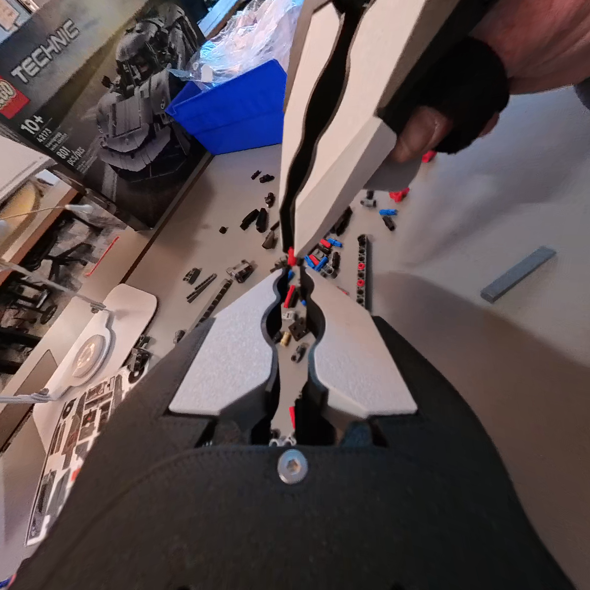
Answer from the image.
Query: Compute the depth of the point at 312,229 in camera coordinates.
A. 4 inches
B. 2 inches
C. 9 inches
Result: A. 4 inches
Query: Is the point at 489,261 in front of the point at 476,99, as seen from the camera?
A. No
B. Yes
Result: A. No
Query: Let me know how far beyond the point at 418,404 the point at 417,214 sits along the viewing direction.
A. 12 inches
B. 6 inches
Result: B. 6 inches
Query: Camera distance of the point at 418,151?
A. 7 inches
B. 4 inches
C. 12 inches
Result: B. 4 inches
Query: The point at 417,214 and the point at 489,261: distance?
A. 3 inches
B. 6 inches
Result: A. 3 inches
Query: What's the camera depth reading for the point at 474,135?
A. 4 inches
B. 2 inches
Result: A. 4 inches
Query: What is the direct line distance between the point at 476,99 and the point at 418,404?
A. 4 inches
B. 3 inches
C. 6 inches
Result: A. 4 inches
